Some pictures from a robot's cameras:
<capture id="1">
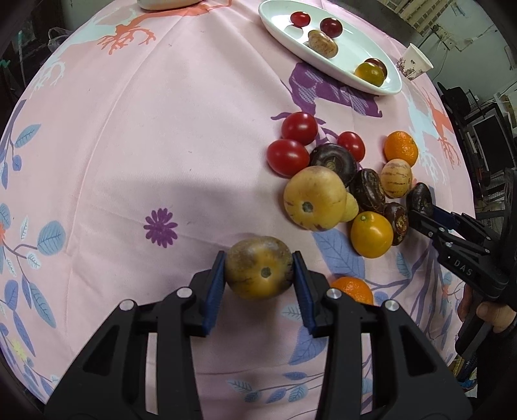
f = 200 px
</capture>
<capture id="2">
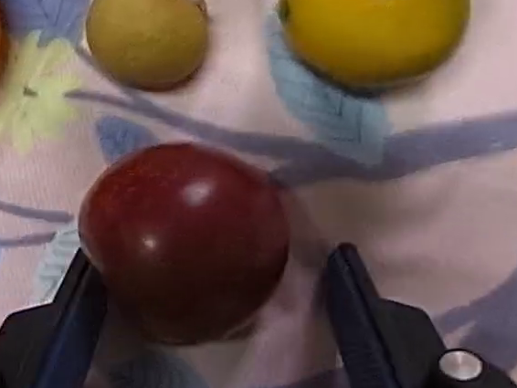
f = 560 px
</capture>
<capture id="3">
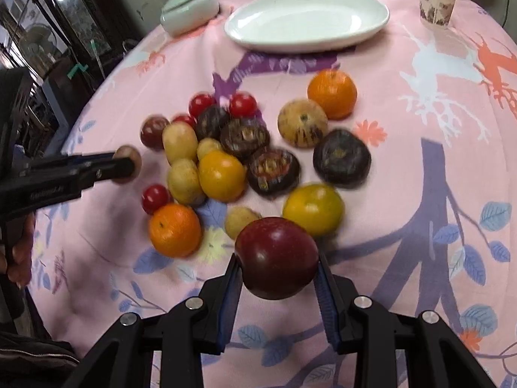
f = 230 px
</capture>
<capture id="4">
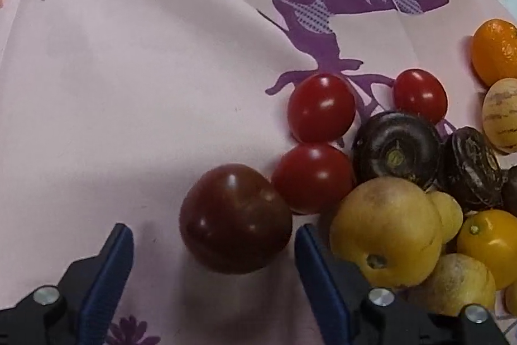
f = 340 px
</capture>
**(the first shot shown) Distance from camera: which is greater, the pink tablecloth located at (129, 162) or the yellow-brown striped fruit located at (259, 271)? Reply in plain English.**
I think the pink tablecloth.

